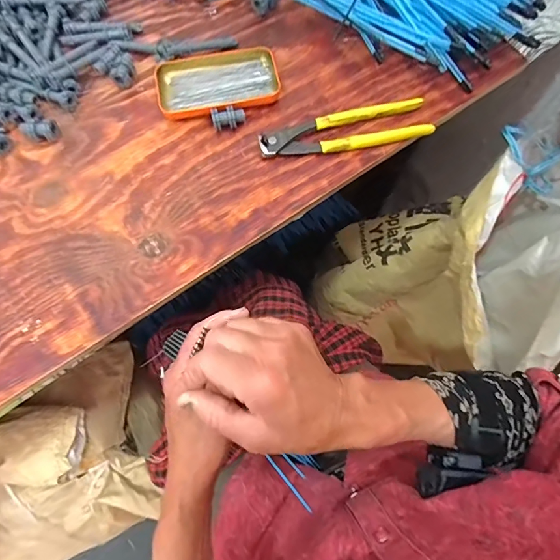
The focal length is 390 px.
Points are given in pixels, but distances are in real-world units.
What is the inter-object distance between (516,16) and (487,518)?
568 mm

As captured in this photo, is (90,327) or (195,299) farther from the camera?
(195,299)

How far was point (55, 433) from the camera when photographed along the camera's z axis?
0.591m

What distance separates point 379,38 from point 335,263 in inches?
24.57

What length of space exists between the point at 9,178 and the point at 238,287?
14.78 inches

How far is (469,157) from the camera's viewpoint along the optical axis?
0.983m

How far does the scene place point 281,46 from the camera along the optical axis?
0.522 metres

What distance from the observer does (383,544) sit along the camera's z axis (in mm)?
302

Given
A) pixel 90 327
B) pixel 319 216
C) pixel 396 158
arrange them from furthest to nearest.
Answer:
1. pixel 396 158
2. pixel 319 216
3. pixel 90 327

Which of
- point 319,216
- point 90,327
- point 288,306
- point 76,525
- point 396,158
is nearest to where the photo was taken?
point 90,327

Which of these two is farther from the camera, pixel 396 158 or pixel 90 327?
pixel 396 158

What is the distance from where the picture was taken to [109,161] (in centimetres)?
45.4

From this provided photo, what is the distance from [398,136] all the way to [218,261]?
0.848 feet

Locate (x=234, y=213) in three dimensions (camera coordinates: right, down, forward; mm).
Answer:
(-51, -74, 432)

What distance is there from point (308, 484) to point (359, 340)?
0.228 metres

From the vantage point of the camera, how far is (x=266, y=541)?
1.487 ft

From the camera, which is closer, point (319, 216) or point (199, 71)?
point (199, 71)

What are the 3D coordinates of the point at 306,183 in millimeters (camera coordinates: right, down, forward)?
(30, -110, 444)

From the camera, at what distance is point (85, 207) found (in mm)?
436

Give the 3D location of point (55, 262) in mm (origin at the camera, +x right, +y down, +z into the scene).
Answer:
(-242, -19, 417)

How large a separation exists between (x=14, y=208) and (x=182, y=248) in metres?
0.202

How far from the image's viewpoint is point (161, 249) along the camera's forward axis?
16.56 inches

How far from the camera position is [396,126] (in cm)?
46.6
